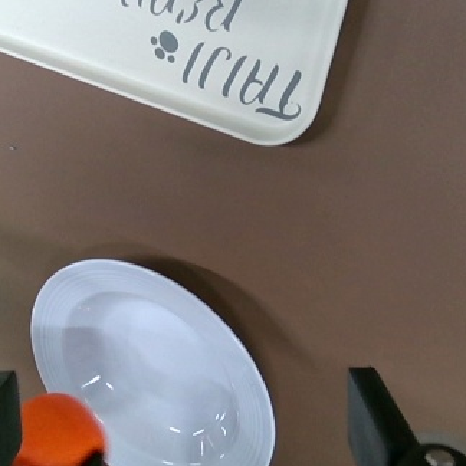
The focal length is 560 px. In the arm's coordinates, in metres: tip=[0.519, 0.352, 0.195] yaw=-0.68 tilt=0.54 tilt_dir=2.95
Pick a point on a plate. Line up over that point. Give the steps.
Plate: pixel (154, 381)
Spot straight below the gripper: (356, 169)
Offset right in the image: about -0.147 m
Offset up in the image: about -0.203 m
Image right, in the arm's axes = (cos(yaw), sin(yaw)) = (cos(-0.68), sin(-0.68)) = (0.778, -0.629)
Image up, in the arm's axes = (-sin(yaw), cos(yaw)) = (0.629, 0.778)
Move = offset right * image right + offset up * image up = -0.147 * (0.778, -0.629) + (-0.203) * (0.629, 0.778) = (-0.242, -0.065) m
Goal = tip + move = (0.519, 0.352) + (-0.242, -0.065) = (0.277, 0.287) m
Length of the move = sqrt((-0.242)^2 + (-0.065)^2) = 0.251 m
Already lined up (within 0.02 m)? 0.251 >= 0.02, so no
